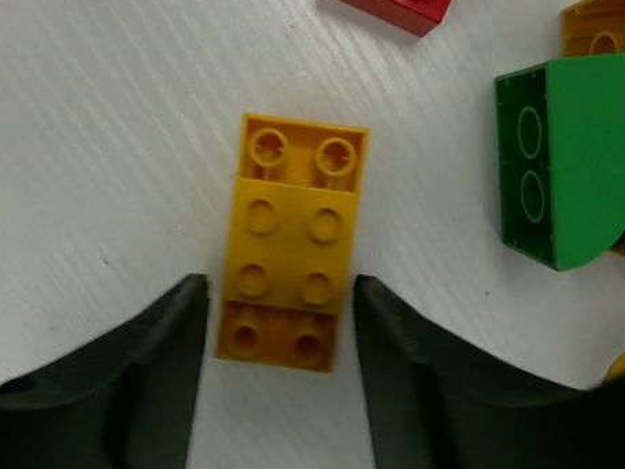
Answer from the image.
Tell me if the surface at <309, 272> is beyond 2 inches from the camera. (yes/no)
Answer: Yes.
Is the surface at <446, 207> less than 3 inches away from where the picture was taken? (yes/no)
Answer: No.
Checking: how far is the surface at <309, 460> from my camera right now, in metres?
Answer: 0.164
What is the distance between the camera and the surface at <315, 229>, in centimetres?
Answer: 12.7
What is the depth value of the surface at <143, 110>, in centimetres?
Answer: 14.4
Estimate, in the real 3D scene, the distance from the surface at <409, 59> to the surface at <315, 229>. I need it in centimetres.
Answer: 5.6
